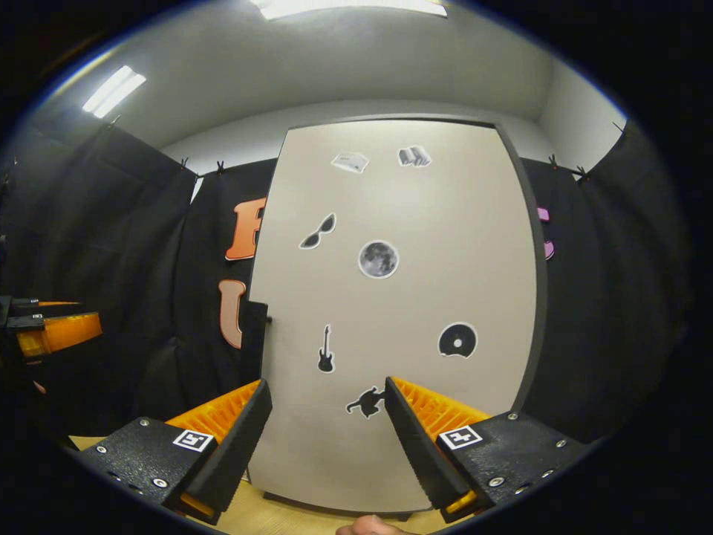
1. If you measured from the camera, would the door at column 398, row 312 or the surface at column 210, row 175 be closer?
door at column 398, row 312
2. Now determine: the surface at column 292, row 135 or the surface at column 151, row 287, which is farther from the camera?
surface at column 151, row 287
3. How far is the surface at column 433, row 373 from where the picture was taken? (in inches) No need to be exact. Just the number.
8
